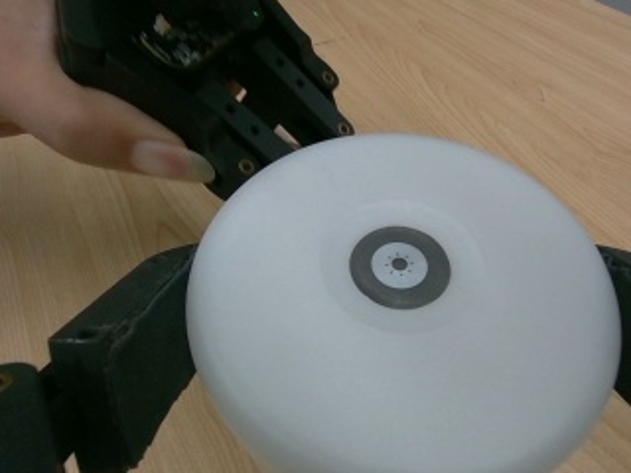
From this vantage point, how far off is the white round lamp at (401, 296)? [cm] Number only. Answer: 7
From this vantage point, how far off is the spot at (202, 83)? [cm] Number only. Answer: 14
From this vantage point, how far off is the spot at (497, 438)? [cm] Number only. Answer: 6
From this vantage point, how far off is the spot at (397, 245)? [cm] Number only. Answer: 8
From this vantage point, how far off is the spot at (452, 170)? [cm] Number only. Answer: 9
